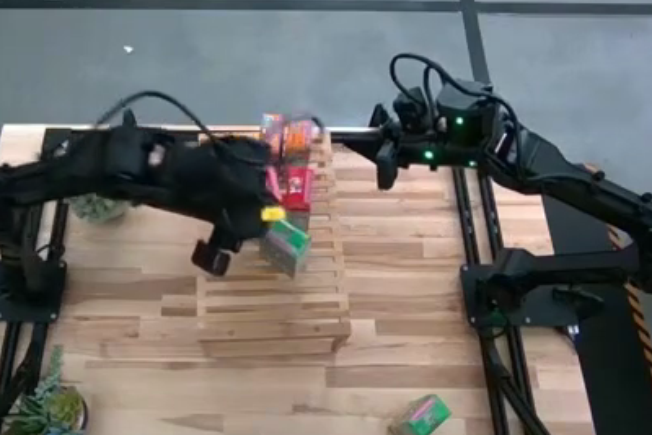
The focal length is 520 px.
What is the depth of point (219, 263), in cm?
66.4
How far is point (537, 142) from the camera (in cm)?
68.7
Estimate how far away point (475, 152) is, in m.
0.714
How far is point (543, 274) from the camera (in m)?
0.849
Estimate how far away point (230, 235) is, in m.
0.669
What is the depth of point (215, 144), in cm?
52.8
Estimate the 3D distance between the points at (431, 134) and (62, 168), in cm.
49.1
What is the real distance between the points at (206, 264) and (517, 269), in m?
0.562
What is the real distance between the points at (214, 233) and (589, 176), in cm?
49.4
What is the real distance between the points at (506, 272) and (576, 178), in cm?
26.3
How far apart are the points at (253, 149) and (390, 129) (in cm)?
25.3
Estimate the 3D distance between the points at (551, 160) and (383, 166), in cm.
21.5
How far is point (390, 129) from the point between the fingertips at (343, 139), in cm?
7.5
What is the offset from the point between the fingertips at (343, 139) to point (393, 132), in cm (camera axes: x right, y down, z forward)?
7.1, -0.5, -3.2
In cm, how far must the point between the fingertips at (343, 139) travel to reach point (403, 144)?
10.3
